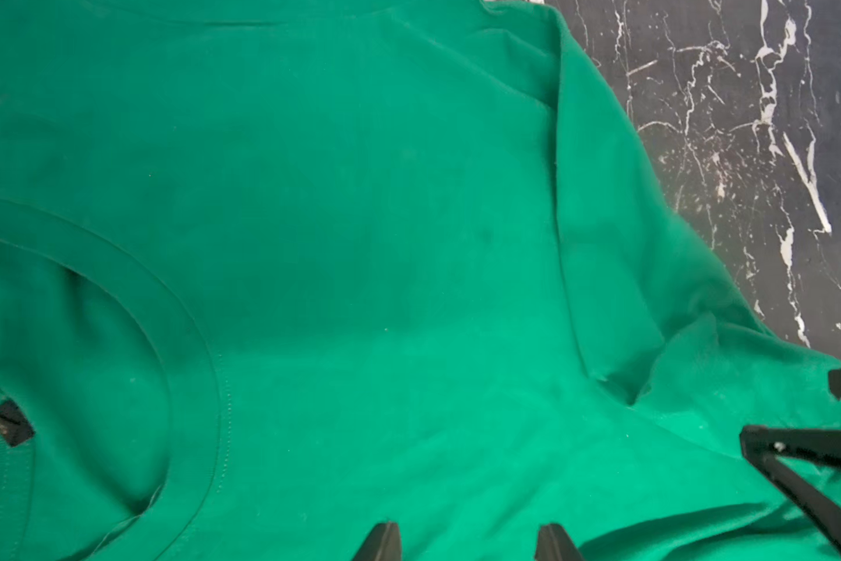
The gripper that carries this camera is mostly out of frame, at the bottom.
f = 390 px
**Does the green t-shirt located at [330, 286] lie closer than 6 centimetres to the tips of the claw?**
no

